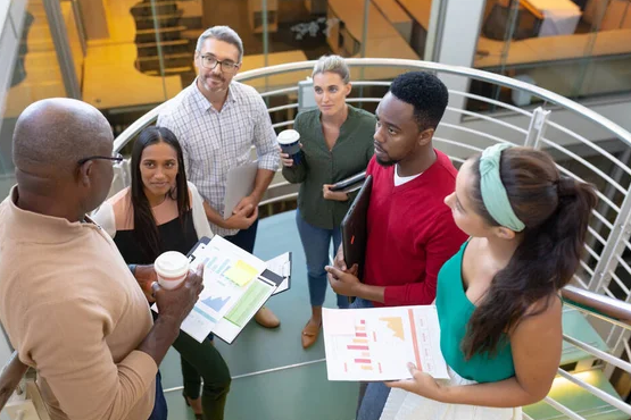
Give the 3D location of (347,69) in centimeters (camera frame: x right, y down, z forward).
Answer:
(16, -69, 259)

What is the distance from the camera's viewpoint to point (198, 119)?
249cm

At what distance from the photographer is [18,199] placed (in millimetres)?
1279

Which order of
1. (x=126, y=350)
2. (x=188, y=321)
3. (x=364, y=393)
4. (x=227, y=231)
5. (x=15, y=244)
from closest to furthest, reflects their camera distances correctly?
(x=15, y=244) → (x=126, y=350) → (x=188, y=321) → (x=364, y=393) → (x=227, y=231)

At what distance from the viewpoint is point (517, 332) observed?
54.9 inches

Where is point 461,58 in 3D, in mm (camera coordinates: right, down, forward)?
(1943, -2027, 7102)

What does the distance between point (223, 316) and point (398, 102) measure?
3.27ft

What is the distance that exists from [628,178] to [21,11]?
9.45m

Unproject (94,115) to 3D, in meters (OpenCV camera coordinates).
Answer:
(-0.55, -0.24, 1.31)

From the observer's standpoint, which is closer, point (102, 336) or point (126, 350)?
point (102, 336)

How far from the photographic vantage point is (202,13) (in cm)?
751

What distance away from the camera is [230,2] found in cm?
731

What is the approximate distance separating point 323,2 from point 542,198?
7.03 m

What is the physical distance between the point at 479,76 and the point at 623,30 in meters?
6.25

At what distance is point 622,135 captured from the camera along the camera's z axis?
10.0 ft

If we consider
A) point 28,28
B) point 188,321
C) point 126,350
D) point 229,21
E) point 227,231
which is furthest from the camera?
point 229,21

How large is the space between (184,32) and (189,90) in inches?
218

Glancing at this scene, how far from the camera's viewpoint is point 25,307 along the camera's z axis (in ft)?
3.91

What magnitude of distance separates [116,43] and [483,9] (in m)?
5.12

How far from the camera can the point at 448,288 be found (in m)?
1.67

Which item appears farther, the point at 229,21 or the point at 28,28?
the point at 229,21

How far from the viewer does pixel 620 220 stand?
3046 mm

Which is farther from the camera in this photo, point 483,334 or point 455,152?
point 455,152
